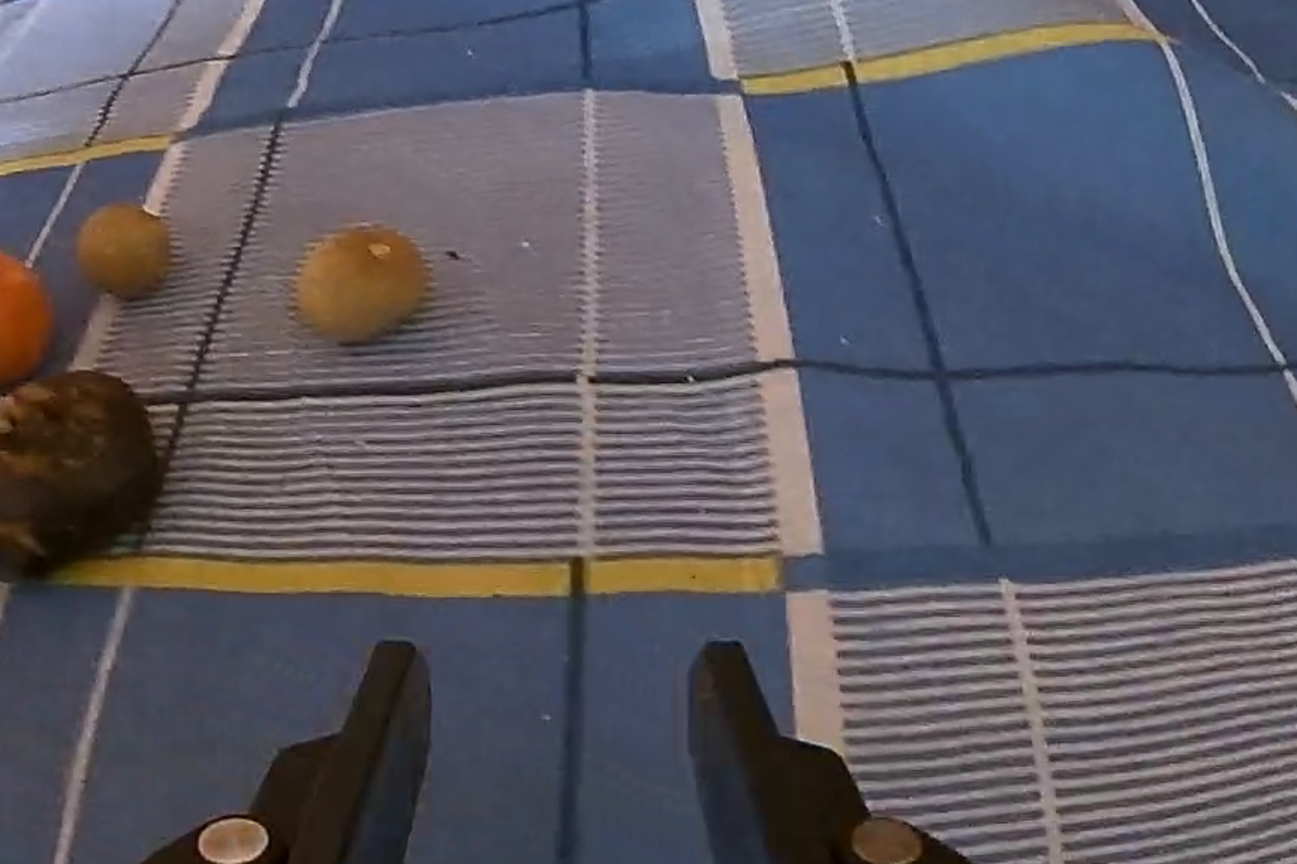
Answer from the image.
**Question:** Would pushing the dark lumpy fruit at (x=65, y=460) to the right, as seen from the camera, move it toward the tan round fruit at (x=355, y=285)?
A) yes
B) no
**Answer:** A) yes

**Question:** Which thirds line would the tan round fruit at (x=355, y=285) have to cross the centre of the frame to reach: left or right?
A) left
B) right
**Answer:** B) right

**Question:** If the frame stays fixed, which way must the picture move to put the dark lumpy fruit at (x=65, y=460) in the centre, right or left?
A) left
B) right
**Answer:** B) right

